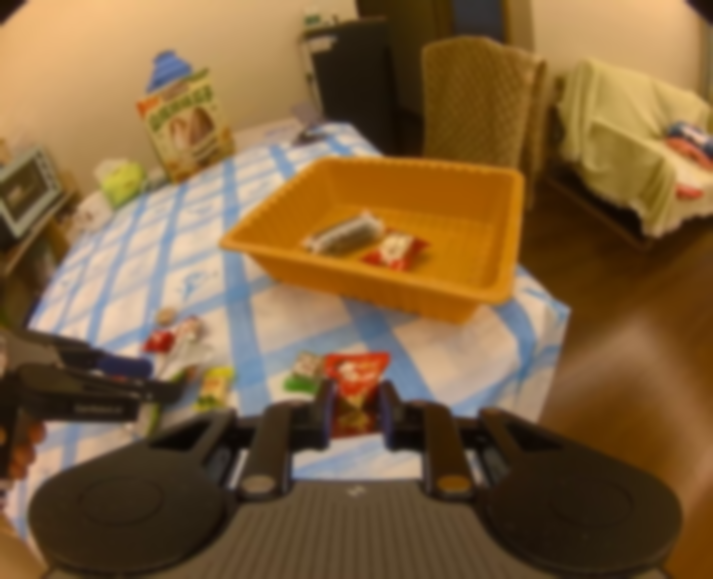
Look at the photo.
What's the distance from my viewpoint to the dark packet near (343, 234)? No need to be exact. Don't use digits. thirty-six centimetres
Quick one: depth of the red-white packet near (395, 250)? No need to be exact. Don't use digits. thirty-two centimetres
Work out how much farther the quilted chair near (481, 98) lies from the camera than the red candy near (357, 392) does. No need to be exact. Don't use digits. fifty-seven centimetres
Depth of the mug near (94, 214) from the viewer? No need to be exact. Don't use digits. sixty-two centimetres
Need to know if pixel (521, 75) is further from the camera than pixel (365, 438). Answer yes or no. yes
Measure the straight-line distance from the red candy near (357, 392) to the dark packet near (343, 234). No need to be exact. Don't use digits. twenty-five centimetres
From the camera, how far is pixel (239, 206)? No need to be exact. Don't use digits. fifty-two centimetres
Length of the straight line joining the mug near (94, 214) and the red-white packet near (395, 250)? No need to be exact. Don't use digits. seventy-eight centimetres
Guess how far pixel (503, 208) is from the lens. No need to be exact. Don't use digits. thirty-three centimetres
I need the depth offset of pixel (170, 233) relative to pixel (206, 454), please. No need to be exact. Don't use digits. forty-five centimetres
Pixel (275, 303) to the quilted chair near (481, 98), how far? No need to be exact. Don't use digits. seventy-eight centimetres
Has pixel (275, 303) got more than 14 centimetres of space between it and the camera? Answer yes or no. yes
